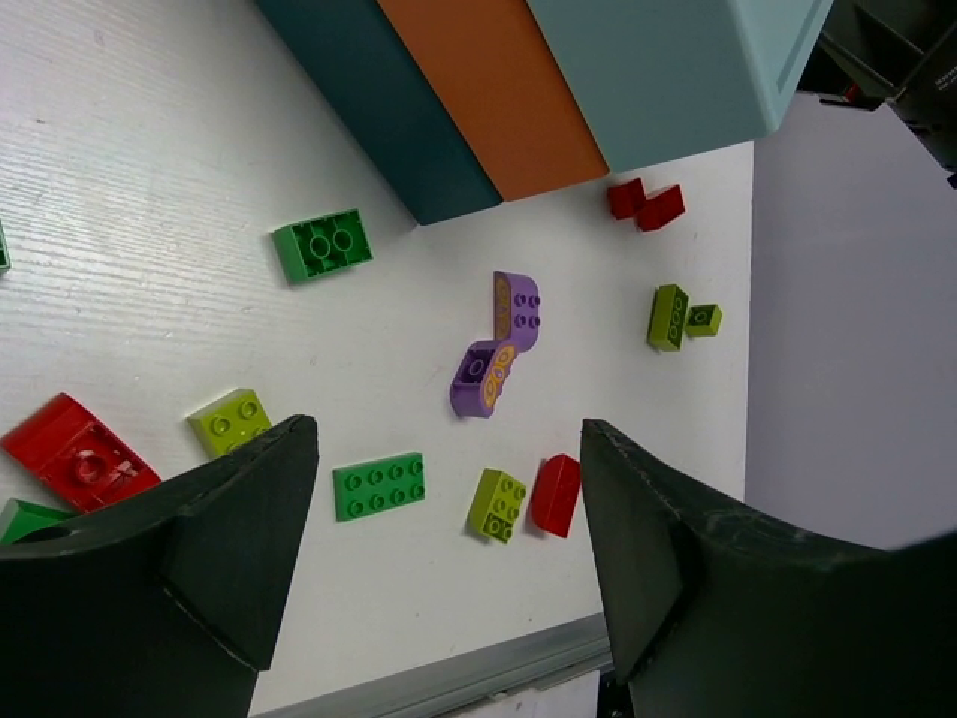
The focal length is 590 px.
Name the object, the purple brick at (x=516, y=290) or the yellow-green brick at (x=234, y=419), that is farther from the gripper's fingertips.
purple brick

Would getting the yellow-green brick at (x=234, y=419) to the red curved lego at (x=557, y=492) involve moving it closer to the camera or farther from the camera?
farther

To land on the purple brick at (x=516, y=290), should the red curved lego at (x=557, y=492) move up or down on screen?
up

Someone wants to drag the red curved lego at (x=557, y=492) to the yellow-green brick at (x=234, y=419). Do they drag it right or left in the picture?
left

